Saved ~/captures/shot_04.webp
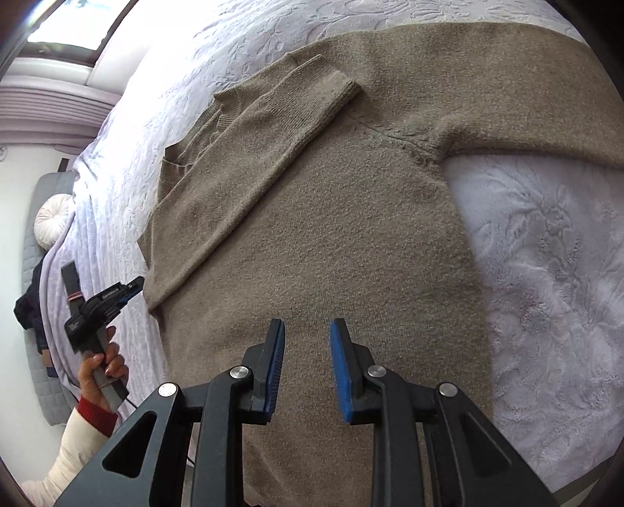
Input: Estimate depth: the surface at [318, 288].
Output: roughly 14.5 cm
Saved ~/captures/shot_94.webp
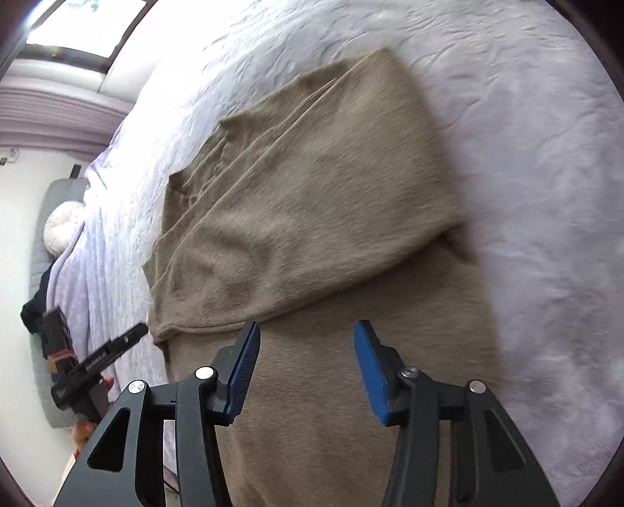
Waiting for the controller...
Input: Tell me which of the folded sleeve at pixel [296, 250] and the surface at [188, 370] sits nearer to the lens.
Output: the folded sleeve at pixel [296, 250]
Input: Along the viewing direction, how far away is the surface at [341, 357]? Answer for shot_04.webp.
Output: roughly 8.7 cm
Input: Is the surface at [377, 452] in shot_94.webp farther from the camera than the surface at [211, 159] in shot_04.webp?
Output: no
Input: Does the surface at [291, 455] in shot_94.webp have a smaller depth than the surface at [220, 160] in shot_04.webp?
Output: yes
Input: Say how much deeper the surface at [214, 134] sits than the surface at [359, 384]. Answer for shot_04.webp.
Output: roughly 14.0 cm
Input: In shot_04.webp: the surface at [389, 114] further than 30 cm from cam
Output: no
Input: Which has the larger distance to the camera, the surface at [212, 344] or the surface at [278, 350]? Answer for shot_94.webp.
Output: the surface at [212, 344]
